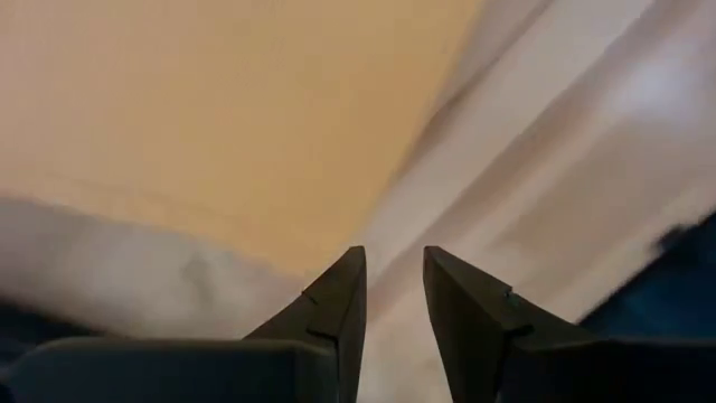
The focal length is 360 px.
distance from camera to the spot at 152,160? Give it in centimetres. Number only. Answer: 15.7
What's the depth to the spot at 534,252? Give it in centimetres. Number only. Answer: 24.7
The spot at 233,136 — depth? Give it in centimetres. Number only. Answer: 16.1
